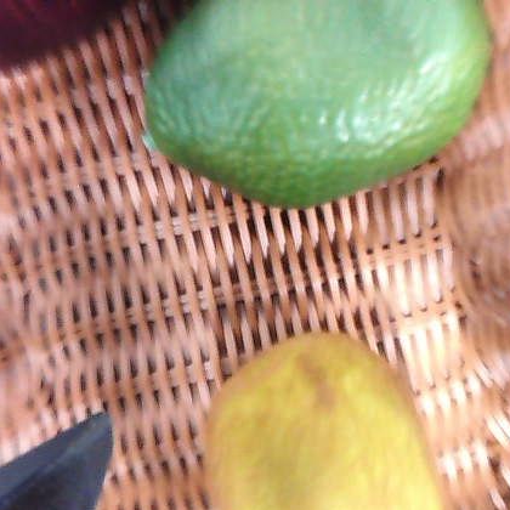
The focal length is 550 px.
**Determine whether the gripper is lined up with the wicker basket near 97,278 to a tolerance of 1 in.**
no

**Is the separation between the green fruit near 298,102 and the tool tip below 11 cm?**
yes

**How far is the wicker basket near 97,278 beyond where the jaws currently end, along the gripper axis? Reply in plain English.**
Along where the gripper points, the separation between its tips and the wicker basket near 97,278 is 56 mm.

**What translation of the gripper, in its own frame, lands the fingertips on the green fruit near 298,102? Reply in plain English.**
Using the gripper's own axes, the move from the fingertips to the green fruit near 298,102 is 6 mm left, 67 mm up and 23 mm forward.

